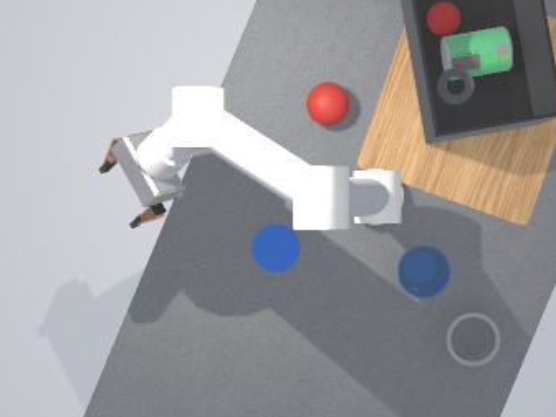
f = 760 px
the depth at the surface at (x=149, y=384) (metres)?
1.37
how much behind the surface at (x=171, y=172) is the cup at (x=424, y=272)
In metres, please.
0.22
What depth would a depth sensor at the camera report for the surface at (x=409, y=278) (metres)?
1.32
